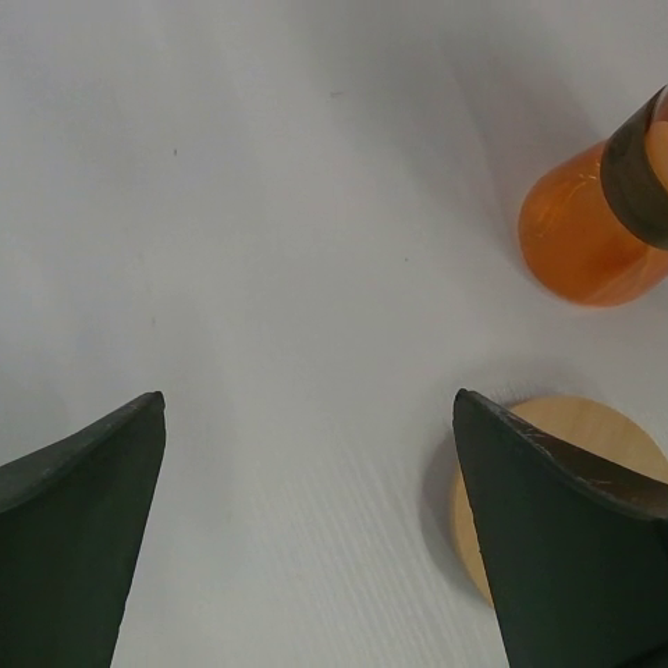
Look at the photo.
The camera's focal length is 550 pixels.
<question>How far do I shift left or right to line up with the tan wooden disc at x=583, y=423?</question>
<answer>right 14 centimetres</answer>
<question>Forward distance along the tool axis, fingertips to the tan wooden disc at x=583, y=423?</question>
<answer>6 centimetres</answer>
